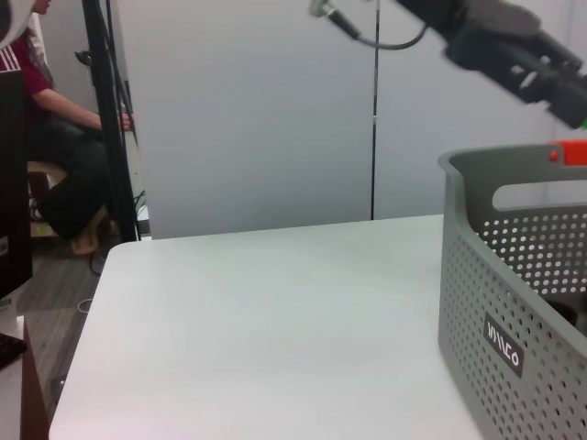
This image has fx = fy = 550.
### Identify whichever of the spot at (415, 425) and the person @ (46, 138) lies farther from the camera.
person @ (46, 138)

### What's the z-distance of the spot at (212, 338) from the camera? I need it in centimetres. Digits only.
58.7

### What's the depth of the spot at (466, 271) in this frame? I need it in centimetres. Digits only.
44.4

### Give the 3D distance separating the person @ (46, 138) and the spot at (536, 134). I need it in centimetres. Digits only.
200.8

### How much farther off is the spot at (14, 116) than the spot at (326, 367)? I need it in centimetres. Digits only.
29.6

